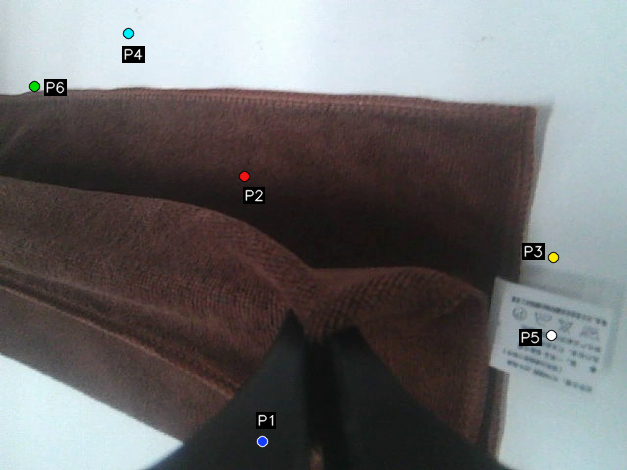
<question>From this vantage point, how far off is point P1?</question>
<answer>0.07 metres.</answer>
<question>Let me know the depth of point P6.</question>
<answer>0.29 metres.</answer>
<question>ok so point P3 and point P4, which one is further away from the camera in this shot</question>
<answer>Point P4.</answer>
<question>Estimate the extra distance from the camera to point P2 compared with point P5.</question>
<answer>0.05 metres.</answer>
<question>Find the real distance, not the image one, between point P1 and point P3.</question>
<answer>0.12 metres.</answer>
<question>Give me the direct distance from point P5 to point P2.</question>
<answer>0.13 metres.</answer>
